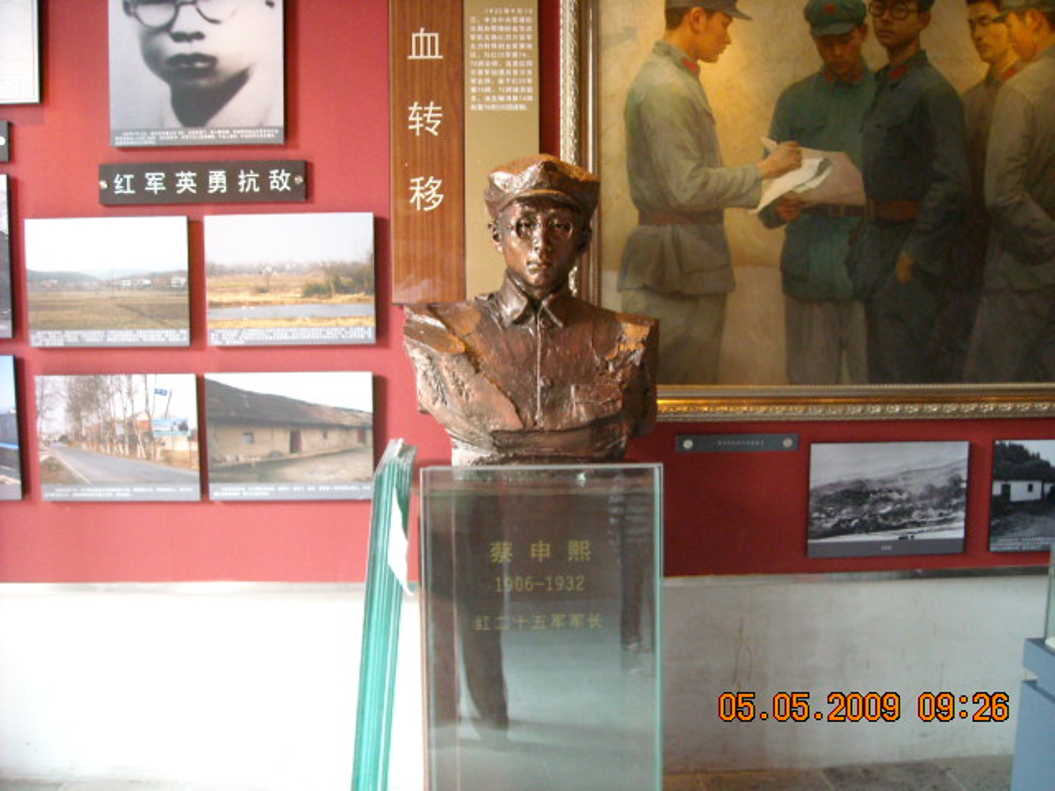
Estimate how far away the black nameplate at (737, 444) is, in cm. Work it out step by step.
Edge pixels: (676, 442), (798, 442)
True span ≈ 37.6 cm
Span in the image = 798 - 676 = 122 px
Focal length ≈ 1070 px
Depth = focal length × true span / span in the image = 1070 × 37.6 / 122 = 329.8 cm
